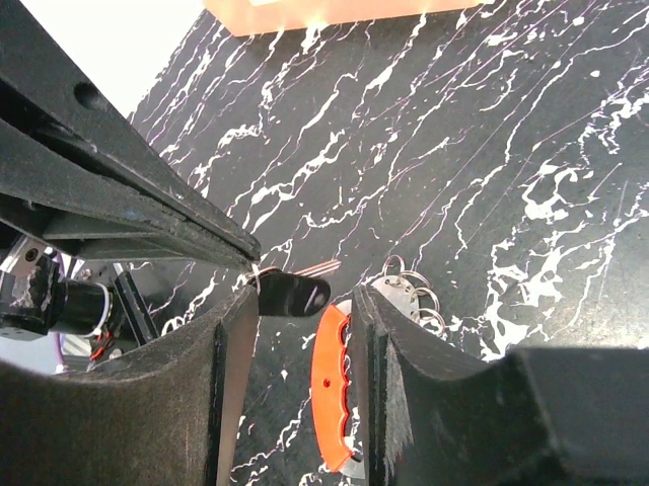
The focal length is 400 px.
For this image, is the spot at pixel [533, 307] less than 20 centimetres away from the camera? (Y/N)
N.

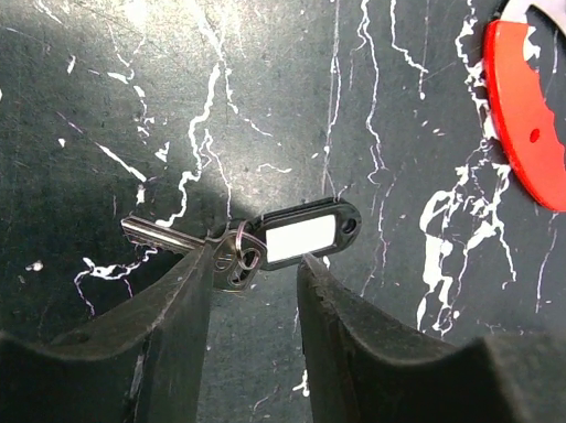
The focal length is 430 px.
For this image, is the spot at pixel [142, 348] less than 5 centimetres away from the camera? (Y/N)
N.

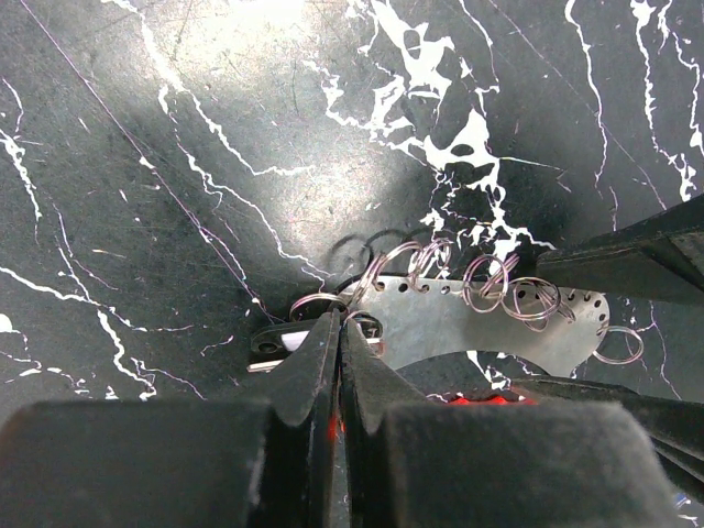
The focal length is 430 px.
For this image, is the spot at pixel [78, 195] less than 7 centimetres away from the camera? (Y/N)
N.

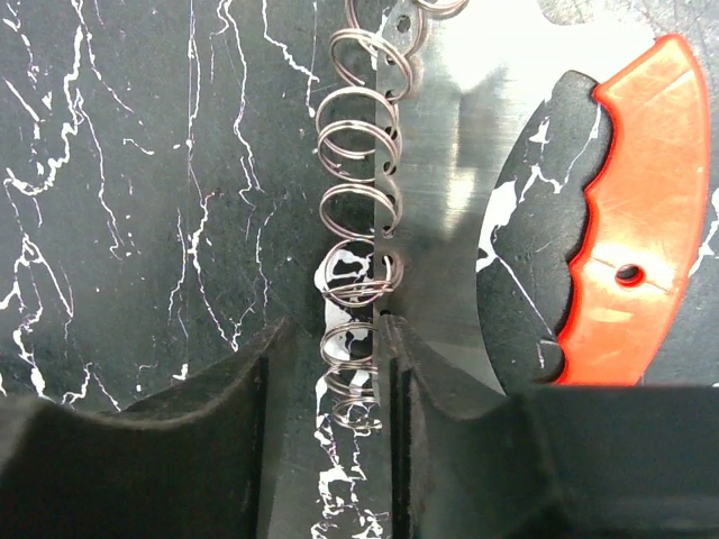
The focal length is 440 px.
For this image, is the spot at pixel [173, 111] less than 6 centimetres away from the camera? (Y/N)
N.

